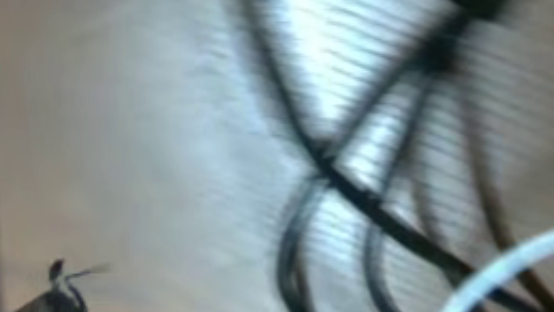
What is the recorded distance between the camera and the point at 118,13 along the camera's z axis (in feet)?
0.576

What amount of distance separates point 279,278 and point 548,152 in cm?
9.1

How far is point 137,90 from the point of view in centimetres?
18.8

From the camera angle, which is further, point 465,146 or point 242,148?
point 242,148

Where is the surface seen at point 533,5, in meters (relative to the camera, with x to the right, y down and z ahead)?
(0.055, -0.032, 0.142)

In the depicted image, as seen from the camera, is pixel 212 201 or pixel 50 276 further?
pixel 50 276

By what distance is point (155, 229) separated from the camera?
0.716ft

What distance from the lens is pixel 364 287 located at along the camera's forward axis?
0.206 metres

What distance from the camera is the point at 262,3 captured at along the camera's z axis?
0.530 ft

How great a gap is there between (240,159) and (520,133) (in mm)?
74

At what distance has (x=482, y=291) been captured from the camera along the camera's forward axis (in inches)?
7.61

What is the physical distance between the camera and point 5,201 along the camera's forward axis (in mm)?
232

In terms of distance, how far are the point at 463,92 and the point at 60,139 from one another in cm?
11.7

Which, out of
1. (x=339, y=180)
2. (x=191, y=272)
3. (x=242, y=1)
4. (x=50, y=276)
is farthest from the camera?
(x=50, y=276)

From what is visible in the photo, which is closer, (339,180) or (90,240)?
(339,180)

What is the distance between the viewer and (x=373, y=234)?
19.3cm

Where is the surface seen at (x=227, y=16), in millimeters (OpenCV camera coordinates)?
(-12, -34, 166)

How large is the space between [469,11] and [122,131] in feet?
0.335

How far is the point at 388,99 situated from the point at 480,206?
0.038 meters

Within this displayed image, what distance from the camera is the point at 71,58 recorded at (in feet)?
0.619

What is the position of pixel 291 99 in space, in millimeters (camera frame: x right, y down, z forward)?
(4, -14, 175)

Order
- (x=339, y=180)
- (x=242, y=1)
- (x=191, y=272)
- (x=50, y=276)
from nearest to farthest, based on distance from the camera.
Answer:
(x=242, y=1) < (x=339, y=180) < (x=191, y=272) < (x=50, y=276)

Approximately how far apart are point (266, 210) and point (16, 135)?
0.259ft
